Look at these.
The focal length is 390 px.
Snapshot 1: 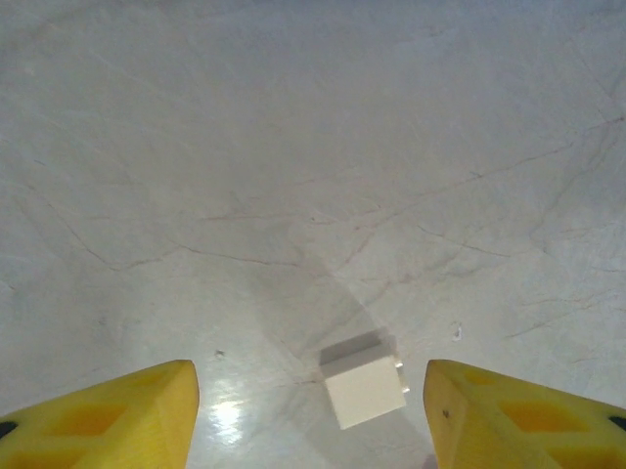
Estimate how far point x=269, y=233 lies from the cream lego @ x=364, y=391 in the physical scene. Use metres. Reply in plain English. Going straight from the cream lego @ x=364, y=391 to point x=269, y=233 covers 0.098 meters.
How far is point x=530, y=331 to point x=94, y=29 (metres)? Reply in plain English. Taking depth into account, point x=530, y=331 and point x=94, y=29 are 0.287 meters apart.
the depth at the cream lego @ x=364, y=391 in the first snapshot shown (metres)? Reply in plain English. From the look of it, the cream lego @ x=364, y=391 in the first snapshot shown is 0.203 meters from the camera.
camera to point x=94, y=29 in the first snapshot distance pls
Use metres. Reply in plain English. The picture puts point x=94, y=29 in the first snapshot at a depth of 0.176 meters.
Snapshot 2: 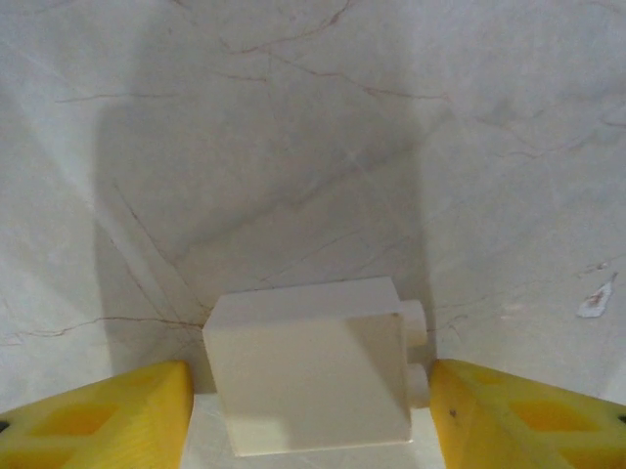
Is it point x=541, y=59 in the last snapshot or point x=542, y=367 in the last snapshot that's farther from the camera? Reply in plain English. Out of point x=541, y=59 in the last snapshot and point x=542, y=367 in the last snapshot, the one further from the camera is point x=542, y=367 in the last snapshot.
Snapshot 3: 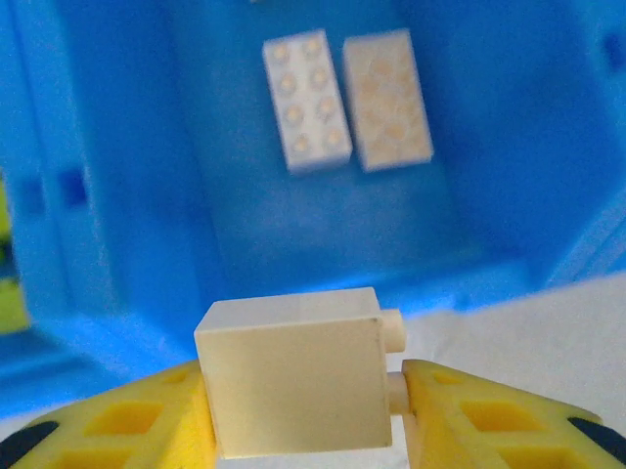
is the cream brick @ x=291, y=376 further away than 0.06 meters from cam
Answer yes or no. yes
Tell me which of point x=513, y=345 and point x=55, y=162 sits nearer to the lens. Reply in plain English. In the depth comparison of point x=513, y=345 and point x=55, y=162, the closer one is point x=55, y=162.
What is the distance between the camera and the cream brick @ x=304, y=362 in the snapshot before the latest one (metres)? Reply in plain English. Seen from the camera, the cream brick @ x=304, y=362 in the snapshot before the latest one lies at a depth of 0.074 meters.
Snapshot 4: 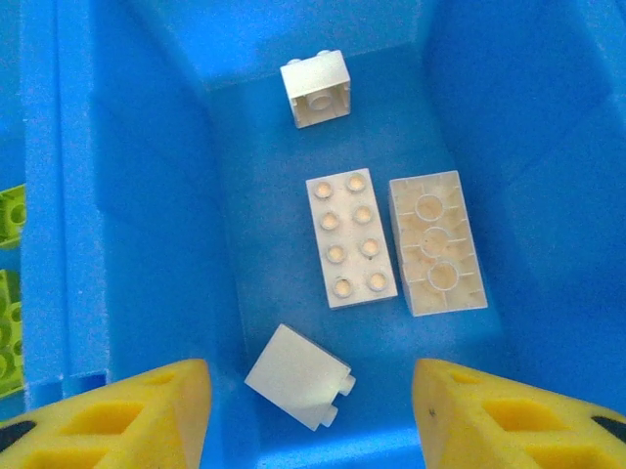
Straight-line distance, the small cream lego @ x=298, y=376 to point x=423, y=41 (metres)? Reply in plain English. Measured point to point, the small cream lego @ x=298, y=376 and point x=423, y=41 are 0.188 meters apart.
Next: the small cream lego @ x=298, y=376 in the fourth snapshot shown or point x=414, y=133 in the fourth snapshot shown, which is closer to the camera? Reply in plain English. Of the small cream lego @ x=298, y=376 in the fourth snapshot shown and point x=414, y=133 in the fourth snapshot shown, nearest the camera position is the small cream lego @ x=298, y=376 in the fourth snapshot shown.
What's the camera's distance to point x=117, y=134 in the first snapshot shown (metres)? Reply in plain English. Point x=117, y=134 in the first snapshot shown lies at roughly 0.183 meters from the camera.
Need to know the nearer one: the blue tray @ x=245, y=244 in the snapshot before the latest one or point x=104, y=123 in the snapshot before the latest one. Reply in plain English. Comparing the blue tray @ x=245, y=244 in the snapshot before the latest one and point x=104, y=123 in the snapshot before the latest one, the smaller distance from the camera belongs to point x=104, y=123 in the snapshot before the latest one.
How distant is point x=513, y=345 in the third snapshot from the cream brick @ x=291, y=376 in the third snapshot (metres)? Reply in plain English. The real-world distance between the cream brick @ x=291, y=376 in the third snapshot and point x=513, y=345 in the third snapshot is approximately 0.169 meters.
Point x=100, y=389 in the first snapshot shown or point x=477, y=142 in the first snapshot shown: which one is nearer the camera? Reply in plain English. Of point x=100, y=389 in the first snapshot shown and point x=477, y=142 in the first snapshot shown, the shallower in depth is point x=100, y=389 in the first snapshot shown.
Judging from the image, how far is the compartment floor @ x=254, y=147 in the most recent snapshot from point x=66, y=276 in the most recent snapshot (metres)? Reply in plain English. The compartment floor @ x=254, y=147 in the most recent snapshot and point x=66, y=276 in the most recent snapshot sit about 0.139 meters from each other.
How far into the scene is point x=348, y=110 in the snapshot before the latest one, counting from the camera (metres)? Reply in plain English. The z-distance from the camera to point x=348, y=110 in the snapshot before the latest one is 0.202 meters.
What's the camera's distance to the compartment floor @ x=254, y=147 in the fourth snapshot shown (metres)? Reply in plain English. The estimated depth of the compartment floor @ x=254, y=147 in the fourth snapshot shown from the camera is 0.219 meters.
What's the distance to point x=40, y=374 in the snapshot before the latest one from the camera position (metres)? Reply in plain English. The estimated depth of point x=40, y=374 in the snapshot before the latest one from the camera is 0.154 meters.
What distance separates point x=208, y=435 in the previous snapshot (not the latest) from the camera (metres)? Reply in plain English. Point x=208, y=435 in the previous snapshot (not the latest) appears at a camera distance of 0.080 meters.
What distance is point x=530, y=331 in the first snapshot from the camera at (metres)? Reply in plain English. The z-distance from the camera to point x=530, y=331 in the first snapshot is 0.233 meters.
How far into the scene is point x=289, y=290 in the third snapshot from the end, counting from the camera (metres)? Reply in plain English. From the lens, point x=289, y=290 in the third snapshot from the end is about 0.084 meters away.
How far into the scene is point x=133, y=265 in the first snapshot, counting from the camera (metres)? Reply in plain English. Along the camera's viewing axis, point x=133, y=265 in the first snapshot is 0.192 meters out.
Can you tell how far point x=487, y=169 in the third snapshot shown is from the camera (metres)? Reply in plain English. The distance between the camera and point x=487, y=169 in the third snapshot shown comes out to 0.165 meters.
